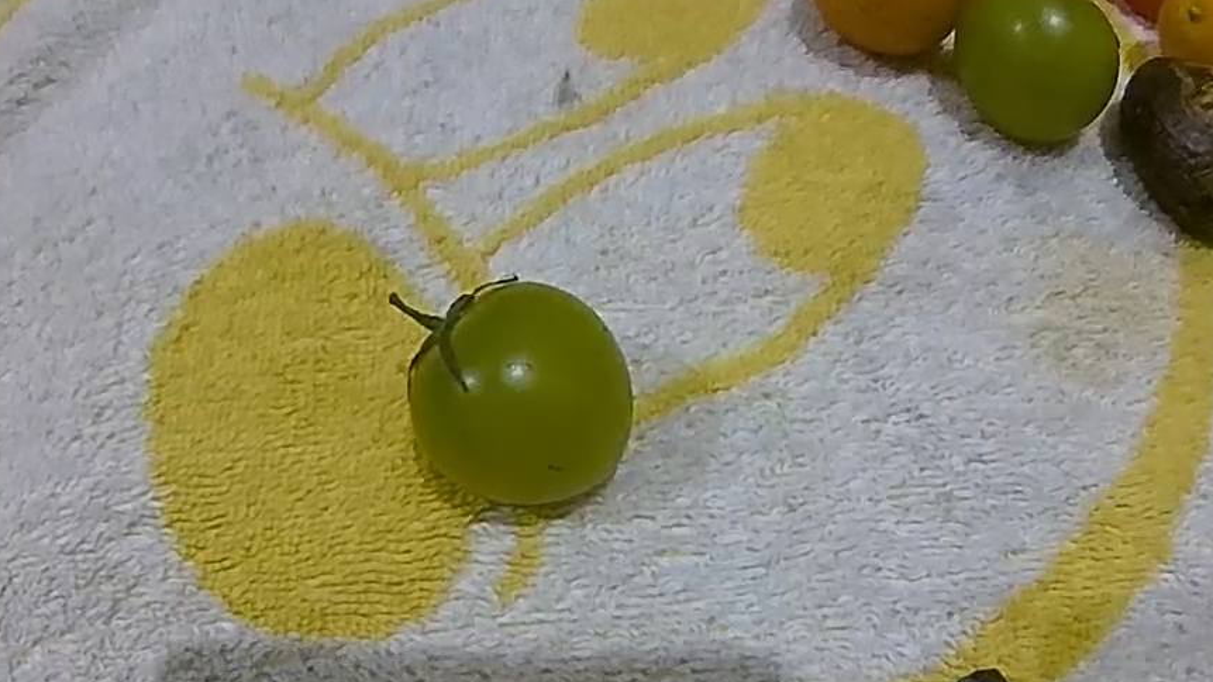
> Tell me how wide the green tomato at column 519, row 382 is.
0.029 m
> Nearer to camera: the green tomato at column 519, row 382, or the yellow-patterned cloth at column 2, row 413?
the green tomato
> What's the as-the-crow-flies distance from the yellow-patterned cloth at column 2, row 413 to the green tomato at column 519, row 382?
0.101 m
